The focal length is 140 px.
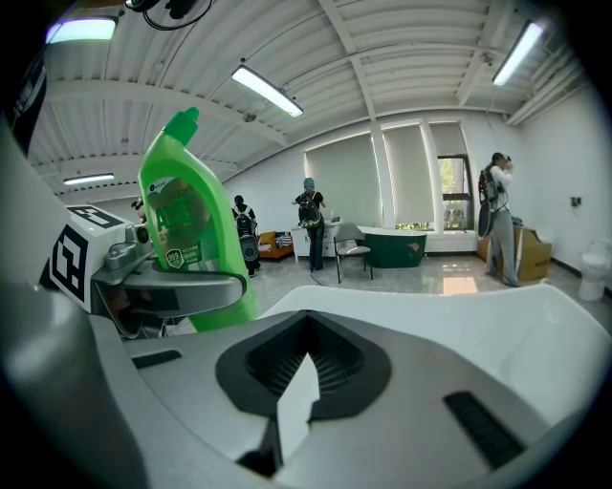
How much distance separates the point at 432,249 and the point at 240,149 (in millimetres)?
4573

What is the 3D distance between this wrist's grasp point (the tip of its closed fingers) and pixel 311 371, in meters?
0.38

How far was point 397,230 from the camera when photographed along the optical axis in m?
2.16

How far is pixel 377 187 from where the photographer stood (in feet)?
8.14

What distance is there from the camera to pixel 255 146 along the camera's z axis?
295.4cm

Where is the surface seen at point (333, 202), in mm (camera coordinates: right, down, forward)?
(525, -825, 2948)

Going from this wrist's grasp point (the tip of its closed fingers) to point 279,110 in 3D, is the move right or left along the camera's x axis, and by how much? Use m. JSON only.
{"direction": "left", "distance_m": 0.463}

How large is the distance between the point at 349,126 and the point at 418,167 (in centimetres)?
153.7

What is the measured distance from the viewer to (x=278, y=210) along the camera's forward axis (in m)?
3.57

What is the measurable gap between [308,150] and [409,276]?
123.69 inches

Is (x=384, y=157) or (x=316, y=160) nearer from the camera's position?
(x=384, y=157)

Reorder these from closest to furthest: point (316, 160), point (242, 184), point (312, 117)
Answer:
point (312, 117), point (316, 160), point (242, 184)

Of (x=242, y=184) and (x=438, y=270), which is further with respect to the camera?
(x=242, y=184)

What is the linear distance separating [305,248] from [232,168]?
3.10 metres

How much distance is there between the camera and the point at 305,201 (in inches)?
83.38

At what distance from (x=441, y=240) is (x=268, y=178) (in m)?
4.05

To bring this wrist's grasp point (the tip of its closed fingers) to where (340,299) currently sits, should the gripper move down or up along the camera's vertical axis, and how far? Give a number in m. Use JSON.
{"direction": "down", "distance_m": 0.206}

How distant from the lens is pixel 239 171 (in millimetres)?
3754

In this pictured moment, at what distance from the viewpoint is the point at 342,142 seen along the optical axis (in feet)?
8.42

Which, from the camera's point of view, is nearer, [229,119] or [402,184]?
[229,119]

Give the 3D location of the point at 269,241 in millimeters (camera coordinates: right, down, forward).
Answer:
(-865, -21, 3127)

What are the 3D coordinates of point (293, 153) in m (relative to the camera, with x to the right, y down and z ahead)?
(-0.355, -2.086, 3.062)

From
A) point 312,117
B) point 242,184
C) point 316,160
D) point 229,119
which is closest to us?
point 229,119

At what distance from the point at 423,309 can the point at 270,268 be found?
267.4 cm

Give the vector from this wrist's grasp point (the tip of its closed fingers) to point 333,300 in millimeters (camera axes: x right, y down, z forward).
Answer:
(120, 212, 516)

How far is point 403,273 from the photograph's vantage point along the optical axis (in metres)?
1.81

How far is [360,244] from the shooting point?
2174 mm
